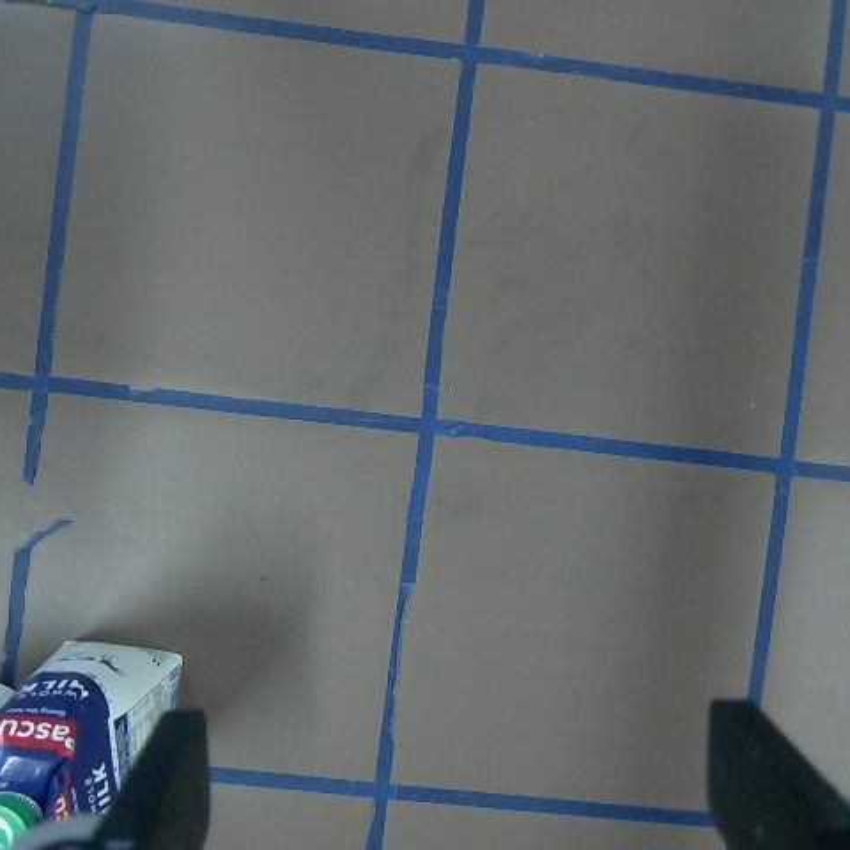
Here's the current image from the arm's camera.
The gripper's remaining advance to be level with the milk near column 43, row 753 is 19 centimetres.
In the left-right direction, the milk near column 43, row 753 is displaced from the claw by 17 centimetres to the left.
In the eye-in-hand camera, the up/down gap between the gripper's aim and the milk near column 43, row 753 is 11 centimetres down.
